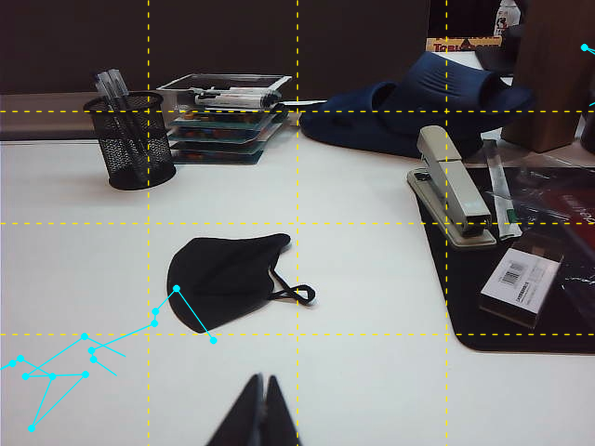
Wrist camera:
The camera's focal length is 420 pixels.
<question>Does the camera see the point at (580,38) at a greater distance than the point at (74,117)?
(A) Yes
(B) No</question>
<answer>B</answer>
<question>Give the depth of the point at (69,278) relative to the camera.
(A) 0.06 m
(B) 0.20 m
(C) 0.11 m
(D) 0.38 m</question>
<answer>D</answer>
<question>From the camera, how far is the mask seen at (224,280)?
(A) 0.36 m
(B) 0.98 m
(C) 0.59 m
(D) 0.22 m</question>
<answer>A</answer>
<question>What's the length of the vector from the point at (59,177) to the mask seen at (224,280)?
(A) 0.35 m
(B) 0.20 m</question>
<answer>A</answer>
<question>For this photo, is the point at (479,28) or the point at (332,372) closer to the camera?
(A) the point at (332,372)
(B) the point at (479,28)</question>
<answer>A</answer>
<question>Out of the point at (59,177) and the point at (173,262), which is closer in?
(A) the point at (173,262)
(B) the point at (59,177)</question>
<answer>A</answer>
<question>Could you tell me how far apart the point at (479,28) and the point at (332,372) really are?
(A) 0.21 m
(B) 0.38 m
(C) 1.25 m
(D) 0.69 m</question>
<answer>C</answer>
